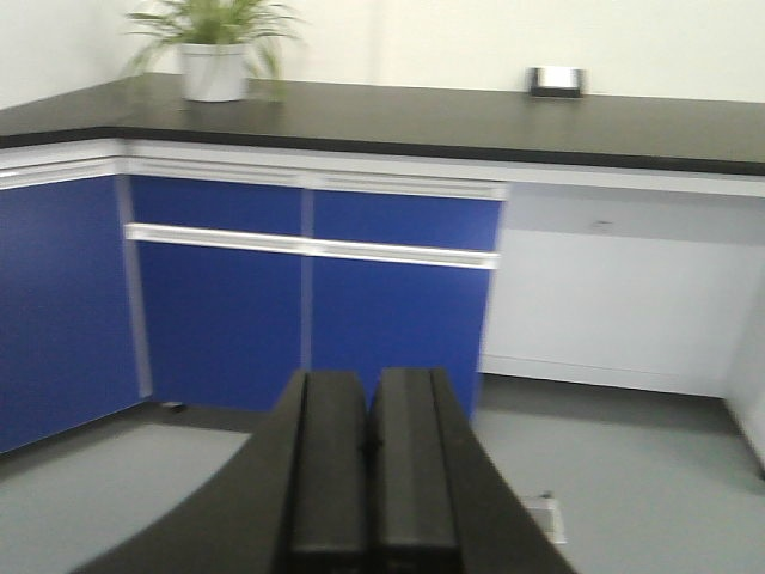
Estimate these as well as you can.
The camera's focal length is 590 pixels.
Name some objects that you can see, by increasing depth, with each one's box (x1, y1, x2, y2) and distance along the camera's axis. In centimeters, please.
- blue cabinet: [312, 258, 489, 414], 129.2 cm
- blue cabinet: [0, 177, 139, 451], 130.4 cm
- blue cabinet: [140, 243, 301, 410], 135.6 cm
- potted green plant: [128, 0, 295, 102], 139.3 cm
- black and white device: [530, 66, 585, 98], 165.8 cm

